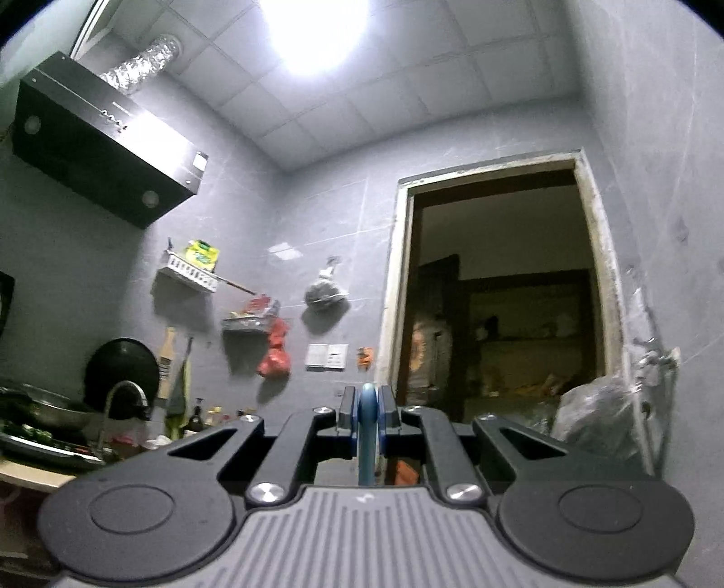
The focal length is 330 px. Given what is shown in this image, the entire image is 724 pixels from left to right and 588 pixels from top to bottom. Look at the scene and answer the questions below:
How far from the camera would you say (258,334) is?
1445mm

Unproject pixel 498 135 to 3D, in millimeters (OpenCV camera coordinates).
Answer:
(541, -722, 1159)

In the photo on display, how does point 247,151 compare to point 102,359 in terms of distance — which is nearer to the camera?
point 102,359

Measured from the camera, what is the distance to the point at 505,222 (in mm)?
1824

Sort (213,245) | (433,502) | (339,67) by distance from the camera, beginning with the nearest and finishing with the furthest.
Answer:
(433,502)
(339,67)
(213,245)

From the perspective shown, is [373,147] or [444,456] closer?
[444,456]

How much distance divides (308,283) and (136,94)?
1.216 metres

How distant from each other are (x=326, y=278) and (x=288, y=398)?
1.570 ft

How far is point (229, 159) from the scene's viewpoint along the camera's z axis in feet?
4.814

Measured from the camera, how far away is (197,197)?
1.310 metres

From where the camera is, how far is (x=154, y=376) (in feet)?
3.517

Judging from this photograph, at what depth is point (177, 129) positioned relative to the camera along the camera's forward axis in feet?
3.906

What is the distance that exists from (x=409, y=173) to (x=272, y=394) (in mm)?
1073

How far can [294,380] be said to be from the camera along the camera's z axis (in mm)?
1250

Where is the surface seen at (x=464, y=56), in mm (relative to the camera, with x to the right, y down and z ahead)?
(391, -1018, 1003)

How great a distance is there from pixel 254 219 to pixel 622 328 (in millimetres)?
1626

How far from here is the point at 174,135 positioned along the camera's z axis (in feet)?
2.711

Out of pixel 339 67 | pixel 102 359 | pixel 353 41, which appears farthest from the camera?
pixel 339 67

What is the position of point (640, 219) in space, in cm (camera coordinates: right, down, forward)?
(78.0, -26.5, 69.0)

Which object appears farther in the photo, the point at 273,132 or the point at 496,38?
the point at 273,132

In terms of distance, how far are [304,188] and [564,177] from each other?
1.251 m

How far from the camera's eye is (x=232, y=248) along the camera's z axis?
1.485m

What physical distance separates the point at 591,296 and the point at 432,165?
4.409 ft
